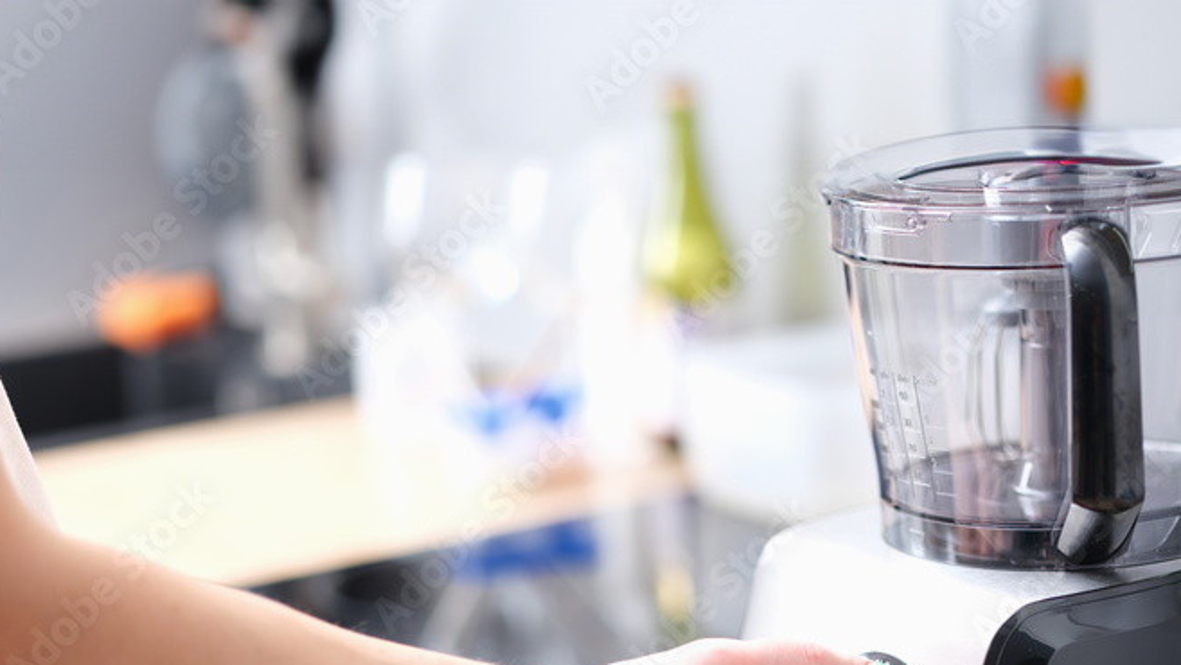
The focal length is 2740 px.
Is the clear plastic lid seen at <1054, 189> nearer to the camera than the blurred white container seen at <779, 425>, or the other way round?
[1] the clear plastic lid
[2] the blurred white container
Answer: [1]
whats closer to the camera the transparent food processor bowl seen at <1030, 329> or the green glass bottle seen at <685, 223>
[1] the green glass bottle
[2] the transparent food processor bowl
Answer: [2]
